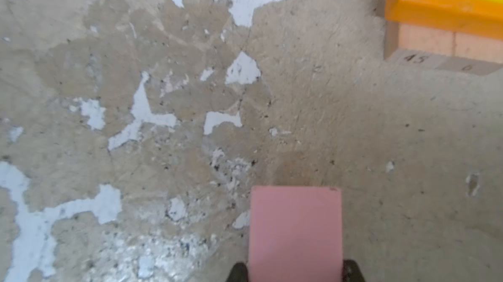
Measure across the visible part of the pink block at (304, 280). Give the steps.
Actual span ≈ 2.8 cm
Edge pixels: (249, 280), (342, 280)
Apparent span = 342 - 249 = 93 px
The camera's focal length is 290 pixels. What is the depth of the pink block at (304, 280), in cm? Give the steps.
Depth = focal length · actual span / apparent span = 290 · 2.8 / 93 = 8.7 cm
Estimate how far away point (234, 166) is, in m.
0.118
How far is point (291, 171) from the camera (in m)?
0.120
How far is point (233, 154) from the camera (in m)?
0.119
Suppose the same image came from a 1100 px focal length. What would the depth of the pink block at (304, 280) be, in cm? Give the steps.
Depth = focal length · actual span / apparent span = 1100 · 2.8 / 93 = 33.1 cm
